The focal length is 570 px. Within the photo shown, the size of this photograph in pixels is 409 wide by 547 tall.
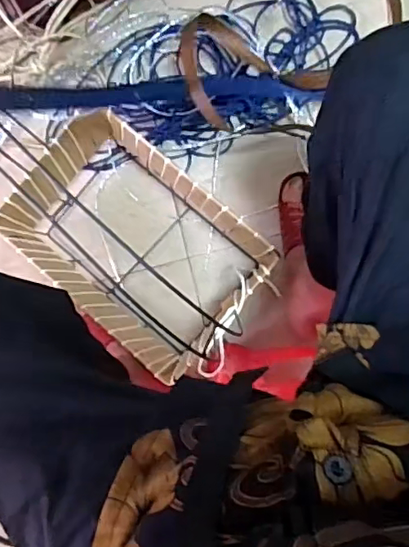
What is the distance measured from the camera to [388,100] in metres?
0.423

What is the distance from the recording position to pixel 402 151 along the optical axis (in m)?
0.424

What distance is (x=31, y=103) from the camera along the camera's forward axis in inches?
34.77

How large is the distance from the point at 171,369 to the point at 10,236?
295 mm

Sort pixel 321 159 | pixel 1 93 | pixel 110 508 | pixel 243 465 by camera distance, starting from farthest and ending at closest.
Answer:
pixel 1 93, pixel 321 159, pixel 110 508, pixel 243 465

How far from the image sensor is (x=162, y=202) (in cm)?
89.9

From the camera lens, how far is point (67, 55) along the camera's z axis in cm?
86.9

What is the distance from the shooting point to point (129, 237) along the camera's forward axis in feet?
2.996

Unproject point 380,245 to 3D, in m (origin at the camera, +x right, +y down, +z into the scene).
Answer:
(0.137, -0.022, 0.445)

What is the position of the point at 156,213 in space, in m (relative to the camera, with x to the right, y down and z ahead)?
(-0.077, -0.095, 0.902)

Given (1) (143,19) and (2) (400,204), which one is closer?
(2) (400,204)

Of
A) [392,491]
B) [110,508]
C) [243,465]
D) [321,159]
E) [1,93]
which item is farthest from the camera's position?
[1,93]

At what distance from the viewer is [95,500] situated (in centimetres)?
44.3

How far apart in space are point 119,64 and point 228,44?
0.179 m

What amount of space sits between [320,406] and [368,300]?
11.1cm

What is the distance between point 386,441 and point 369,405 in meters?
0.054

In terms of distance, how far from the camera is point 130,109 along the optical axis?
90.0 centimetres

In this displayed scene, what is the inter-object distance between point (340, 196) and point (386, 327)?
12.3cm

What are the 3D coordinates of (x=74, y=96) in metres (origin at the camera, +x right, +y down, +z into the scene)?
(-0.206, -0.280, 0.898)

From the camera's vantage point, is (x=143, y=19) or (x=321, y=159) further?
(x=143, y=19)

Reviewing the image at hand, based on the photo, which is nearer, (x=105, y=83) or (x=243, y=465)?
(x=243, y=465)

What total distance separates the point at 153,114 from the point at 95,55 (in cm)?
12.7

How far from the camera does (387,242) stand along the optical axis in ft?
1.445
